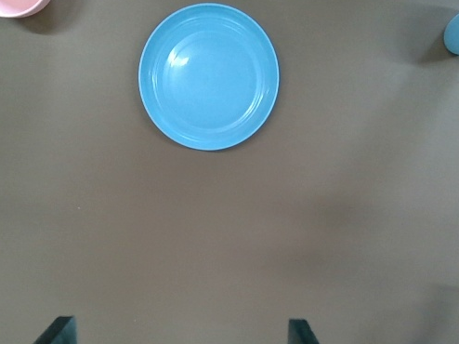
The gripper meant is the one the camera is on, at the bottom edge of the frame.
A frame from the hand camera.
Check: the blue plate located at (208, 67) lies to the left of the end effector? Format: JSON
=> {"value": false}
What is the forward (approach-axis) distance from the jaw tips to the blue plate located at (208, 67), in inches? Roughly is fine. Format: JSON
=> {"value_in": 15}
